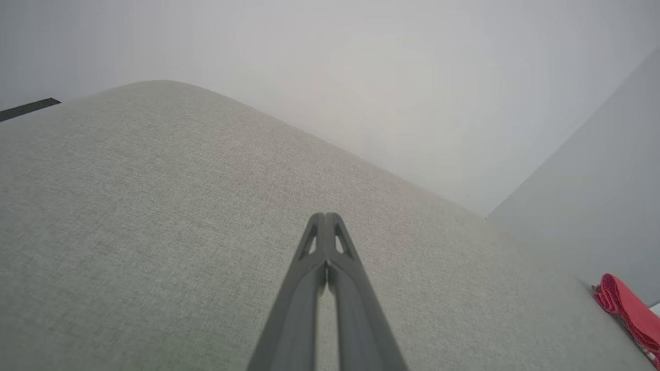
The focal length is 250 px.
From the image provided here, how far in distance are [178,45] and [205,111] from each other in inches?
13.18

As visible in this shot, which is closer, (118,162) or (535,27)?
(118,162)

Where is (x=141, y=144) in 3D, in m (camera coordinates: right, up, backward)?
(-0.192, 0.035, -0.255)

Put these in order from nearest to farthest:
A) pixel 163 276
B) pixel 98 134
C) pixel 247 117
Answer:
1. pixel 163 276
2. pixel 98 134
3. pixel 247 117

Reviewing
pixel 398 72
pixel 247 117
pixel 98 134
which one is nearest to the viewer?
pixel 98 134

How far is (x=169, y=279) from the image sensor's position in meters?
0.168

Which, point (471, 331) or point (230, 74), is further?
point (230, 74)

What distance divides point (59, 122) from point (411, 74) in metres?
0.563

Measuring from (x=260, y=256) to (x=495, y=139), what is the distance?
613 millimetres

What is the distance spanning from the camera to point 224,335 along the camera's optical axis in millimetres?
157

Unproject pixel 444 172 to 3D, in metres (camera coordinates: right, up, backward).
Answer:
(0.295, 0.015, -0.644)

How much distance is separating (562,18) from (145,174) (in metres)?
0.701

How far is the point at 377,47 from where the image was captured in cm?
51.8

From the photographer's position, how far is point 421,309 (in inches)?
8.55

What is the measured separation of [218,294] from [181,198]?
0.304ft

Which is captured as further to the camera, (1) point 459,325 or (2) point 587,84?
(2) point 587,84

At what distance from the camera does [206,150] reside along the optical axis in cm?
28.0

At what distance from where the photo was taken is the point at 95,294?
148 mm

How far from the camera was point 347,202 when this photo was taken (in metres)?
0.292

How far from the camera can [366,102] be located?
57.5 centimetres

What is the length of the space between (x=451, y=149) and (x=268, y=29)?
0.495 m

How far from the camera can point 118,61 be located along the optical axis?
1.958ft

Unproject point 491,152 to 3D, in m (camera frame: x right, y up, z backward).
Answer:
(0.396, 0.062, -0.608)
